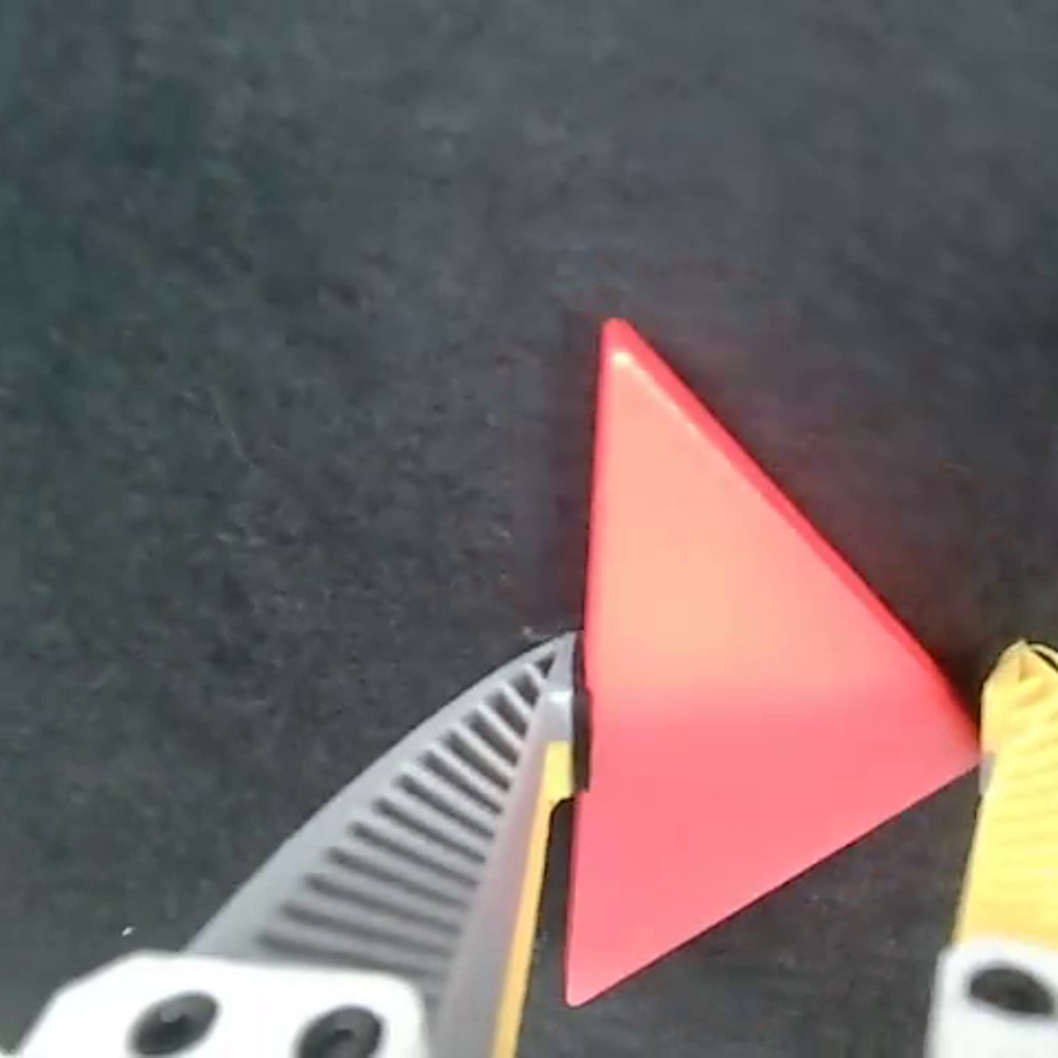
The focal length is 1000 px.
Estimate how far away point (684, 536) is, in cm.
10.6
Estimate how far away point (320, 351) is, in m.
0.100
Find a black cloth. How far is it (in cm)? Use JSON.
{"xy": [1026, 281], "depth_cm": 8.9}
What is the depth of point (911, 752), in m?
0.116
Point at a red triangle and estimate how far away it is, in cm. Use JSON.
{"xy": [770, 717], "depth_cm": 11.4}
